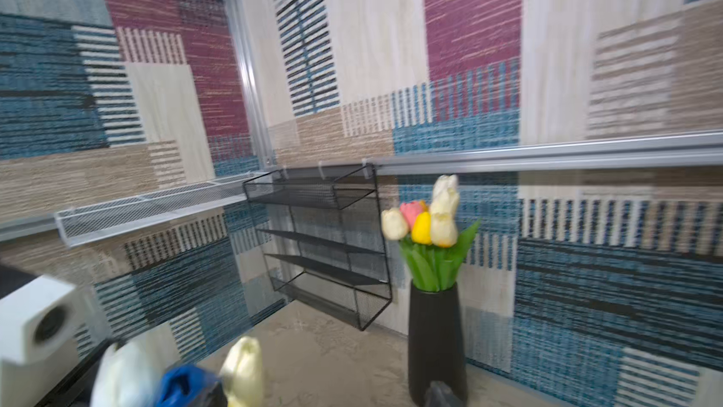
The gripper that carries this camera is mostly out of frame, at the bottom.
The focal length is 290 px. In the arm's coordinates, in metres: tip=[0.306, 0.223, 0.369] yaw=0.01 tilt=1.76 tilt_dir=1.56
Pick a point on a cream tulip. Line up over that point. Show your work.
Cream tulip: pixel (394, 223)
Spot straight below the gripper: below the picture
Offset right in the picture ≈ 0.097 m
Offset up in the picture ≈ 0.325 m
Picture right, in the arm's axes = (cos(yaw), sin(yaw)) = (cos(0.01), sin(0.01)) = (1.000, 0.010)
Picture up, in the arm's axes = (-sin(yaw), cos(yaw)) = (-0.010, 1.000)
Move = offset right × picture right + offset up × picture up = 0.097 × (1.000, 0.010) + 0.325 × (-0.010, 1.000) = (0.094, 0.326) m
New position = tip + move = (0.306, 0.223) + (0.094, 0.326) = (0.400, 0.549) m
Length of the move = √(0.094² + 0.326²) = 0.339 m
Lined up already (within 0.02 m)? 0.339 ≥ 0.02, so no
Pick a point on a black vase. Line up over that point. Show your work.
Black vase: pixel (436, 362)
Spot straight below the gripper: below the picture
Offset right in the picture ≈ 0.143 m
Offset up in the picture ≈ 0.310 m
Picture right, in the arm's axes = (cos(yaw), sin(yaw)) = (cos(0.01), sin(0.01)) = (1.000, 0.010)
Picture up, in the arm's axes = (-sin(yaw), cos(yaw)) = (-0.010, 1.000)
Move = offset right × picture right + offset up × picture up = 0.143 × (1.000, 0.010) + 0.310 × (-0.010, 1.000) = (0.140, 0.311) m
New position = tip + move = (0.306, 0.223) + (0.140, 0.311) = (0.446, 0.534) m
Length of the move = √(0.140² + 0.311²) = 0.341 m
Lined up already (within 0.02 m)? 0.341 ≥ 0.02, so no
